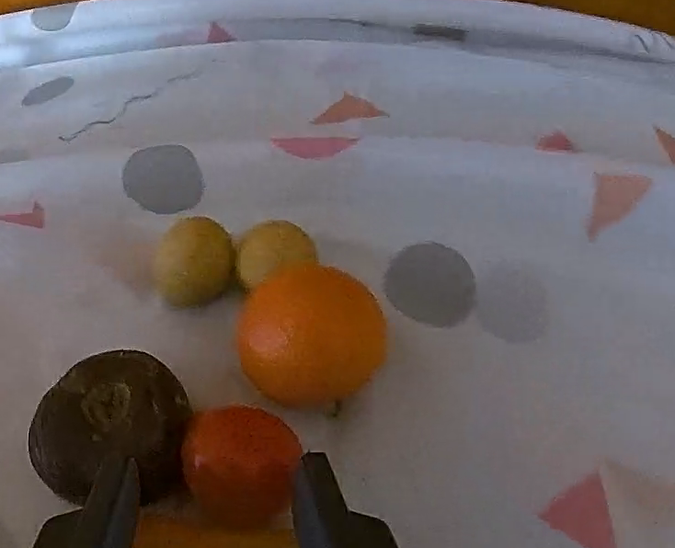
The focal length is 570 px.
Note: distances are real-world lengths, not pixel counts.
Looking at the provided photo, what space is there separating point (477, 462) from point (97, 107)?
23.2 centimetres

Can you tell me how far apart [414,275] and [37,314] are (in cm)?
12.5

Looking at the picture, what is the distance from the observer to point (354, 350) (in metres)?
0.139

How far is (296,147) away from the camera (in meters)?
0.191

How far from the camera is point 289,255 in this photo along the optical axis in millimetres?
167

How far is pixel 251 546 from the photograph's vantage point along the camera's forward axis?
4.73 inches

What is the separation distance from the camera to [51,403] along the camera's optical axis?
0.422 feet

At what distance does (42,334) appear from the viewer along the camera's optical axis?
163 mm

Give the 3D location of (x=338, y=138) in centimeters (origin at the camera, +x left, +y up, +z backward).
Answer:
(-0.2, 4.7, -19.2)

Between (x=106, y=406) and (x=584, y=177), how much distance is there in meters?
0.168

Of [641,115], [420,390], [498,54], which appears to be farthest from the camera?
[498,54]

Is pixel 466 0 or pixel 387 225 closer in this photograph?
pixel 387 225

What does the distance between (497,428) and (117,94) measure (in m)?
0.230

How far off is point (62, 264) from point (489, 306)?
14.5cm

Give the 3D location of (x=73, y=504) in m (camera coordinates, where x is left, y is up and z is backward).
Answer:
(0.068, -0.061, -0.129)

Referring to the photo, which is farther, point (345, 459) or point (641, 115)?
point (641, 115)

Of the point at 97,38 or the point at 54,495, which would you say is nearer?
the point at 54,495

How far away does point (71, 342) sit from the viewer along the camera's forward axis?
16.2 cm

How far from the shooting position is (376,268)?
18.7 cm

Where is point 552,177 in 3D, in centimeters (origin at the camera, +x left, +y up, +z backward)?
(-7.6, 3.4, -18.6)

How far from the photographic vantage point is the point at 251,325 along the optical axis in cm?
14.2

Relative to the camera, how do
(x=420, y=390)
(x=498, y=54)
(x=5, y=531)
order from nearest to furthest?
(x=5, y=531) < (x=420, y=390) < (x=498, y=54)
